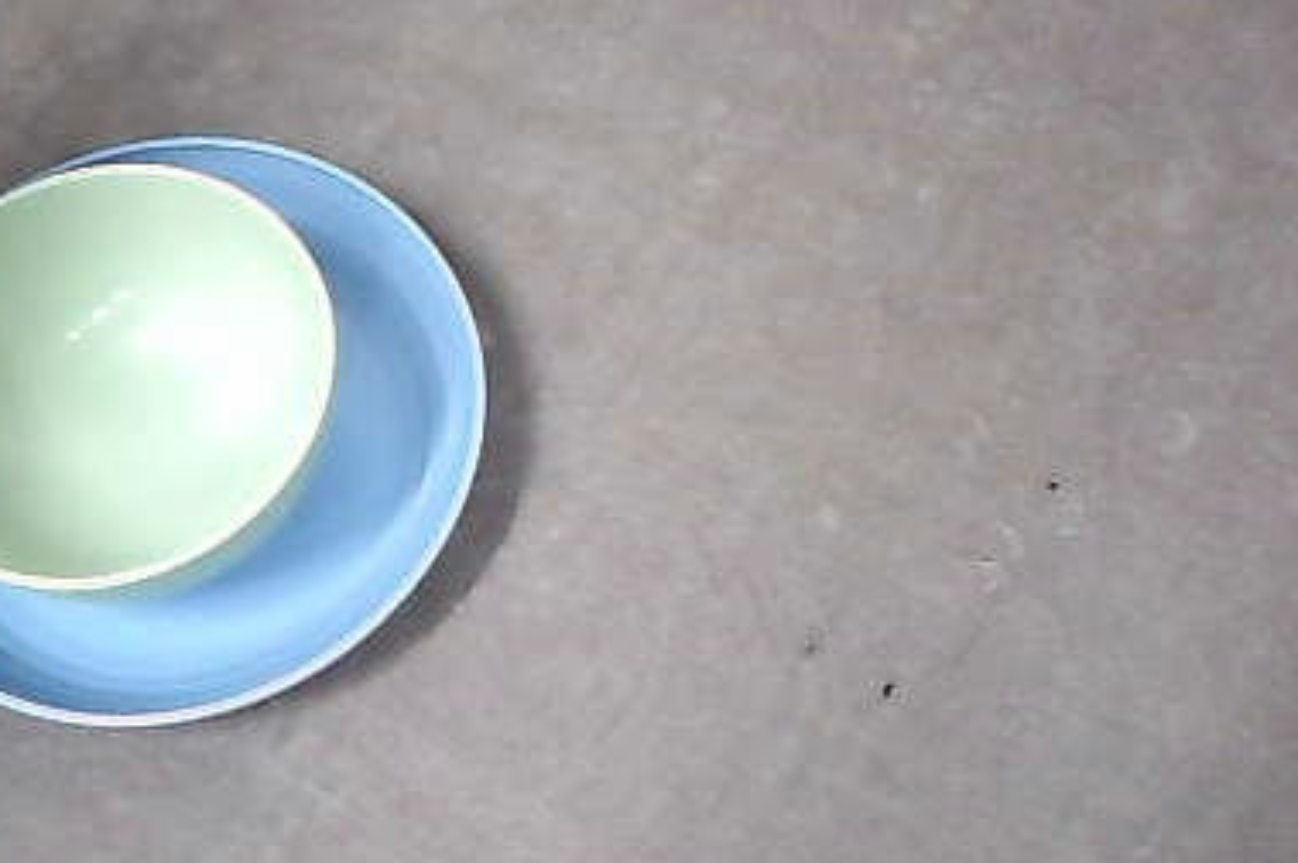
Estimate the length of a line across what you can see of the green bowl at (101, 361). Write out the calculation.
True size ≈ 12.4 cm
Opposite edges: (99, 169), (99, 587)
Apparent size = 587 - 169 = 418 px
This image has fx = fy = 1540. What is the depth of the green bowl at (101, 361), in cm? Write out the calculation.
Depth = focal length * true size / apparent size = 1540 * 12.4 / 418 = 45.7 cm
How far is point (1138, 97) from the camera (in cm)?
50.5
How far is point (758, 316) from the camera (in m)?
0.492
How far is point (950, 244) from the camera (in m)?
0.494
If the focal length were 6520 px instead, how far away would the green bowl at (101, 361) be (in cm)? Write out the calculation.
Depth = focal length * true size / apparent size = 6520 * 12.4 / 418 = 193.4 cm
